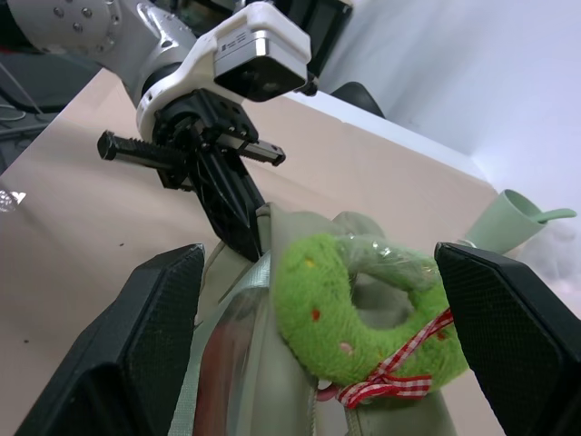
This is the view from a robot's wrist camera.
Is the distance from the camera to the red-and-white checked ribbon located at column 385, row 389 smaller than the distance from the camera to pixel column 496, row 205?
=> yes
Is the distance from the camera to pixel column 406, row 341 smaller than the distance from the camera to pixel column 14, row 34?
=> yes
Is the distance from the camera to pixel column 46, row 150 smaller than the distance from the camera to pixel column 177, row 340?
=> no
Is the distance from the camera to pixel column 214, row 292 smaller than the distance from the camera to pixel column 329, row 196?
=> yes
